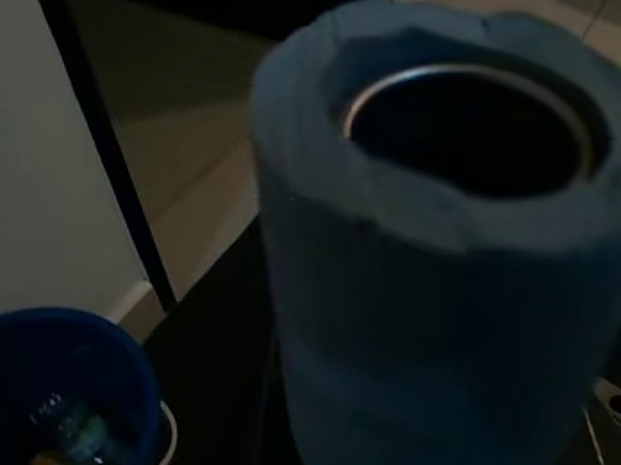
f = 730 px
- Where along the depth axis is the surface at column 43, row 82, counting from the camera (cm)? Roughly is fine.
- Around 74 centimeters.
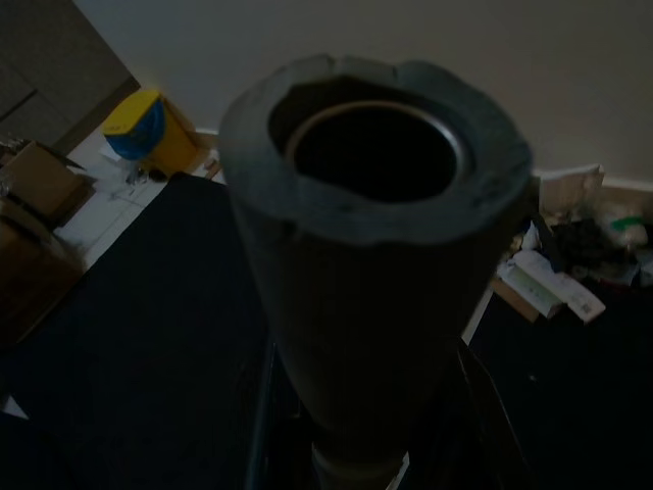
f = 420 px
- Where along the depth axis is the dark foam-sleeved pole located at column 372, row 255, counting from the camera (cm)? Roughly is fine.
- Around 4 centimeters.
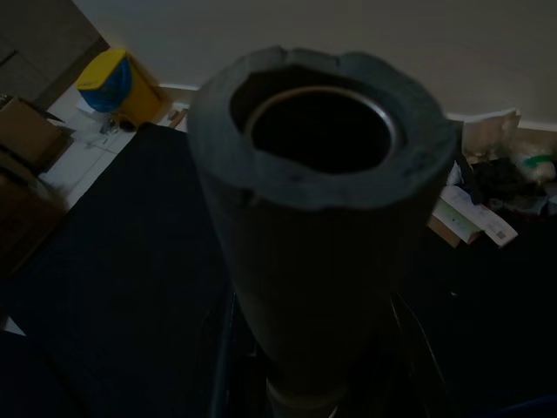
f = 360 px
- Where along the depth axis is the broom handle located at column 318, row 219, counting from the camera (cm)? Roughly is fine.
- Around 4 centimeters.
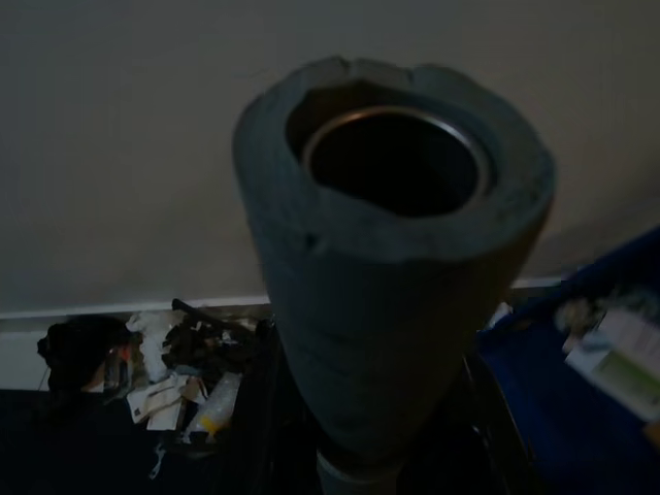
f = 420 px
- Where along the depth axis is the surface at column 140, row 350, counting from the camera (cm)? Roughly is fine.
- Around 79 centimeters.
